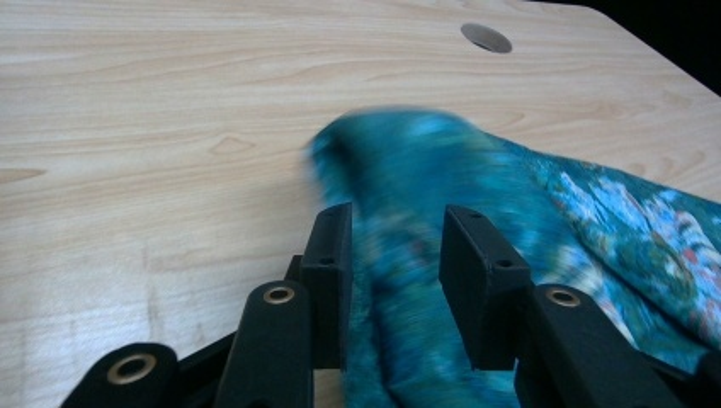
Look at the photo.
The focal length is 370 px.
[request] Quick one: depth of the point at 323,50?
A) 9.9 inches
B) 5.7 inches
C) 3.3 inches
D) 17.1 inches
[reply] A
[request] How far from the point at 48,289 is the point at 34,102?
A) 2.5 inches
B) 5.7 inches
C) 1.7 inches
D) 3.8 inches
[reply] D
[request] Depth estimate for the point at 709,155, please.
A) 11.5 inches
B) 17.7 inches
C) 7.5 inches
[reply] A
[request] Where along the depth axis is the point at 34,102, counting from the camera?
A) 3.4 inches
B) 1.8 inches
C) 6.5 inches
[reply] C
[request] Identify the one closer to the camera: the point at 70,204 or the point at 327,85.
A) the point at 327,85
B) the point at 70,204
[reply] B
